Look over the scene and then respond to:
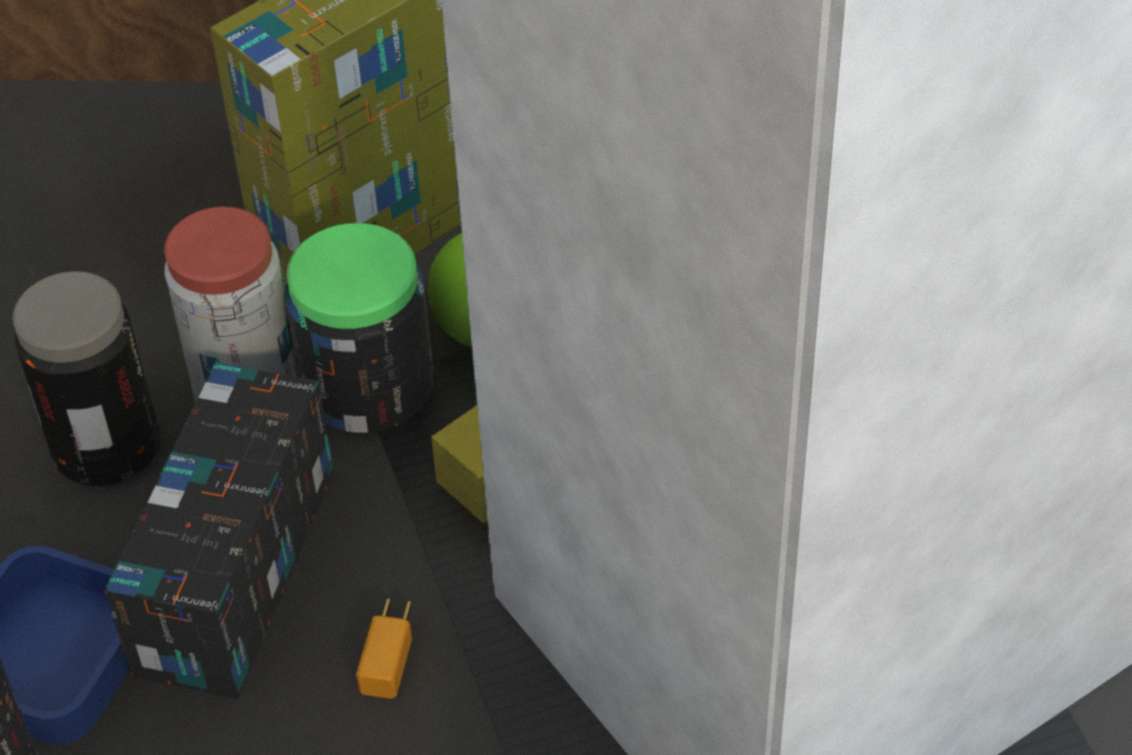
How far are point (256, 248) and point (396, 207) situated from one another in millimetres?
166

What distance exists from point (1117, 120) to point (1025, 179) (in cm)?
4.8

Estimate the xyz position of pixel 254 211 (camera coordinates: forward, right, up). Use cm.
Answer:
(145.4, -20.7, 11.0)

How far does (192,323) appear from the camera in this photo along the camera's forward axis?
1341mm

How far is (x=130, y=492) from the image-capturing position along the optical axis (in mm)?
1382

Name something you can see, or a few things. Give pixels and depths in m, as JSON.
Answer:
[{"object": "jar", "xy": [228, 294], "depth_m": 1.323}, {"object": "charger", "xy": [385, 654], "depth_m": 1.269}]

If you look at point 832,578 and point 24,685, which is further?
point 24,685

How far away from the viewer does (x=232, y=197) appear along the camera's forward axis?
5.106 ft

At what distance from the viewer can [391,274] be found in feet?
4.40

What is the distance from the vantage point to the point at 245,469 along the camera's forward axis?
1.28 meters

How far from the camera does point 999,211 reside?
856 mm

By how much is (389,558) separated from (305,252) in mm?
196

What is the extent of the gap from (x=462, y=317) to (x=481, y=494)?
0.431 feet

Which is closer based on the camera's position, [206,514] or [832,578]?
[832,578]

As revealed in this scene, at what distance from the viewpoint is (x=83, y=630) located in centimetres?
130.9

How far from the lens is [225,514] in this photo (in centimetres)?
125.7

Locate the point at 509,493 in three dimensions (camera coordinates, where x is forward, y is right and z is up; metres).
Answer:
(1.210, -0.031, -0.064)

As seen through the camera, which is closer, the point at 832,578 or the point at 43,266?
the point at 832,578
